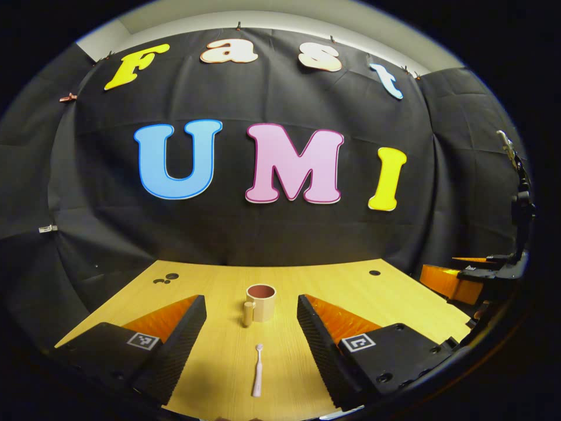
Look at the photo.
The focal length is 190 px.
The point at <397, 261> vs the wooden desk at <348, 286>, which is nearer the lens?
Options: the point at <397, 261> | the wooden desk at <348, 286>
the wooden desk at <348, 286>
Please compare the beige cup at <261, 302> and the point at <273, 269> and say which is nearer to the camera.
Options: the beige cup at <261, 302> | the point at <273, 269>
the beige cup at <261, 302>
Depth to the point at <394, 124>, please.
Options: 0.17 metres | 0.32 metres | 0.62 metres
0.62 metres
